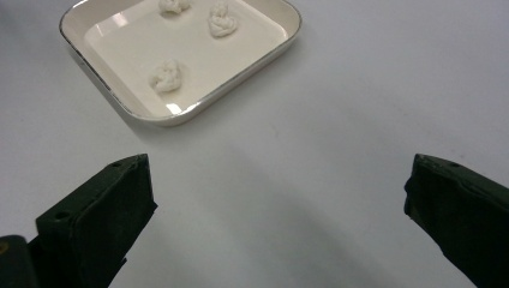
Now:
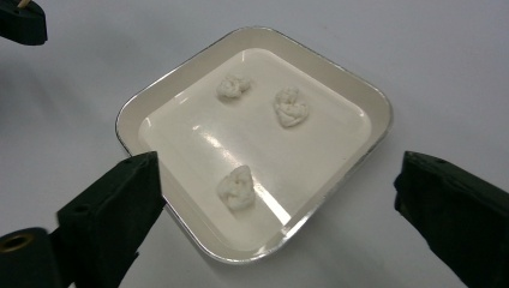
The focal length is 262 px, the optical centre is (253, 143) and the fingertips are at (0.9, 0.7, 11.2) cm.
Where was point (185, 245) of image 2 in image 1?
[116, 119]
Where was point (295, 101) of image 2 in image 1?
[225, 15]
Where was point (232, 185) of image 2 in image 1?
[160, 71]
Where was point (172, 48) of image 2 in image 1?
out of view
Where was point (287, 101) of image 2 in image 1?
[217, 14]
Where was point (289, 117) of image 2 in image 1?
[218, 27]
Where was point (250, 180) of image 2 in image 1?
[176, 69]
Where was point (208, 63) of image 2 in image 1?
out of view
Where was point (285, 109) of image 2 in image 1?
[215, 21]
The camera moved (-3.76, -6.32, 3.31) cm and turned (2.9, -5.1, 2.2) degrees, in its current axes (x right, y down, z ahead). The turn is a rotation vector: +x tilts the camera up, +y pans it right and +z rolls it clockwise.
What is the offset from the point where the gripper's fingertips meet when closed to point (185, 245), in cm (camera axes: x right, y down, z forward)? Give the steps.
Match in image 1: (116, 119)
Lens distortion: small
Corrected for the turn = (116, 119) rotated by (-2.9, 5.1, -2.2) degrees = (144, 138)
Shift in y = 138 - 245 = -107 px
Pixels from centre = 138 - 143 = -5 px
Depth = (focal length · move down - pixels from centre · move ahead) / shift = (262 · (-6.32) - (-5) · 3.31) / (-107) = (-1655.84 - (-16.55)) / (-107) = -1639.29 / (-107) = 15.3 cm
Right of the camera = (x - centre x) · depth / focal length = (185 - 253) · 15.3 / 262 = -4.0 cm
Down from the camera = (y - centre y) · depth / focal length = (245 - 143) · 15.3 / 262 = 6.0 cm
Offset = (right, down, depth) - fingertips = (-4.0, 6.0, 15.3) - (0.9, 0.7, 11.2) = (-4.9, 5.3, 4.1) cm
If I closed now, would that point be between the fingertips? no
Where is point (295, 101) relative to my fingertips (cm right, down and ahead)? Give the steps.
Match in image 1: (225, 15)
Lens distortion: small
Corrected for the turn = (225, 15) rotated by (-2.9, 5.1, -2.2) degrees = (244, 32)
Shift in y = 32 - 101 = -69 px
Pixels from centre = 32 - 143 = -111 px
Depth = (focal length · move down - pixels from centre · move ahead) / shift = (262 · (-6.32) - (-111) · 3.31) / (-69) = (-1655.84 - (-367.41)) / (-69) = -1288.43 / (-69) = 18.7 cm
Right of the camera = (x - centre x) · depth / focal length = (295 - 253) · 18.7 / 262 = 3.0 cm
Down from the camera = (y - centre y) · depth / focal length = (101 - 143) · 18.7 / 262 = -3.0 cm
Offset = (right, down, depth) - fingertips = (3.0, -3.0, 18.7) - (0.9, 0.7, 11.2) = (2.1, -3.7, 7.5) cm
If I closed now, would that point be between the fingertips? no
